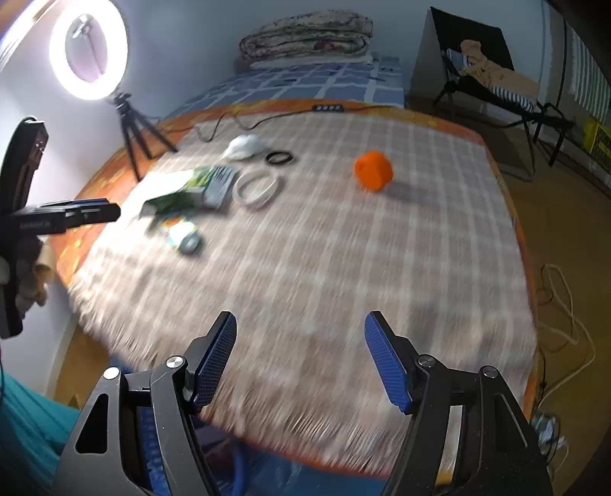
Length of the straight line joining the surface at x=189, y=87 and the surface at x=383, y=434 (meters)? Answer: 1.377 m
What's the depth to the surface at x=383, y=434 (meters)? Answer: 0.133 m
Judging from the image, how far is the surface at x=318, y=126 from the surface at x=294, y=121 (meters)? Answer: 0.058 m
